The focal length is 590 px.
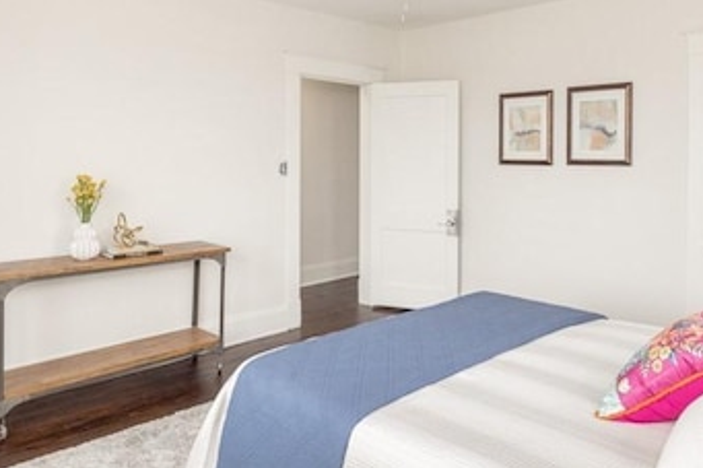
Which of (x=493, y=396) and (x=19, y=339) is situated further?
(x=19, y=339)

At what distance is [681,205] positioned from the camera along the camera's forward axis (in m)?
3.64

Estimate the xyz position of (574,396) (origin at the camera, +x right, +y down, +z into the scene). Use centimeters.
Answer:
(67, 48, 177)

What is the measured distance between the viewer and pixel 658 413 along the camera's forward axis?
1.56m

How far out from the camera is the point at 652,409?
1558 mm

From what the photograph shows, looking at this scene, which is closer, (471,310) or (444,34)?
(471,310)

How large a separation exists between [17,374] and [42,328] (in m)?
0.33

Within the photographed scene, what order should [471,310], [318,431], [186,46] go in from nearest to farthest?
[318,431] → [471,310] → [186,46]

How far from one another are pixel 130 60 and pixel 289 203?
157 centimetres

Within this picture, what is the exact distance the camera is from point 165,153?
4.02m

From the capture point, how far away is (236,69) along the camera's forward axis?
426cm

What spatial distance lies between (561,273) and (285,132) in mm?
2368

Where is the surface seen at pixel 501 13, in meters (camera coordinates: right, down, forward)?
(1.23, -1.80, 4.49)

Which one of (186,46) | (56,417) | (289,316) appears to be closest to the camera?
(56,417)

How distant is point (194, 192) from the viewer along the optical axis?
13.8 feet

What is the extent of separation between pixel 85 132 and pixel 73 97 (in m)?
0.22

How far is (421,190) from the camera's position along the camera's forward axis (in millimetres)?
5016

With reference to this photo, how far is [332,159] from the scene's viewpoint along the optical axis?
6.86 metres

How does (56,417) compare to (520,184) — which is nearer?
(56,417)

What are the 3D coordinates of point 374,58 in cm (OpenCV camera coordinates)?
(21, -158, 512)

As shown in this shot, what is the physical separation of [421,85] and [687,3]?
7.00 ft

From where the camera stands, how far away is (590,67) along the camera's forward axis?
13.2 ft

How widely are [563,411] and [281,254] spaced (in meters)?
3.29
